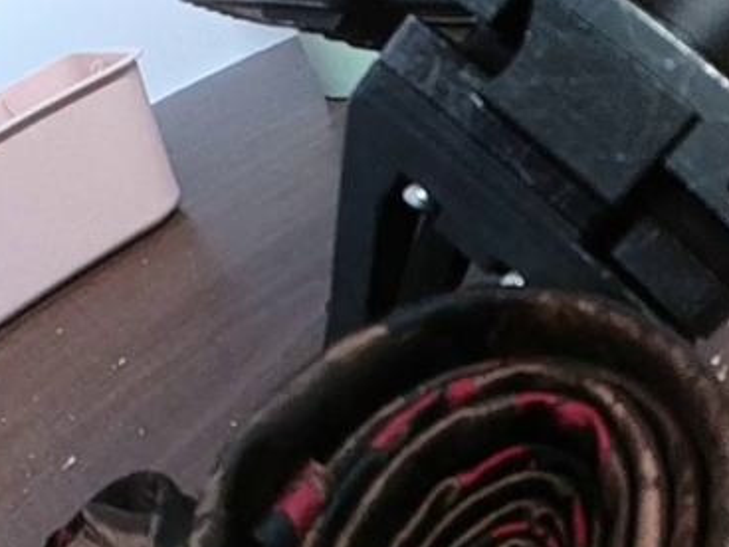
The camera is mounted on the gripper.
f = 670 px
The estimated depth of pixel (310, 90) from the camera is 47.0cm.
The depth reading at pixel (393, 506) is 7.1cm.
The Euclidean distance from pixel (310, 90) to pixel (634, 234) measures 41.1cm.
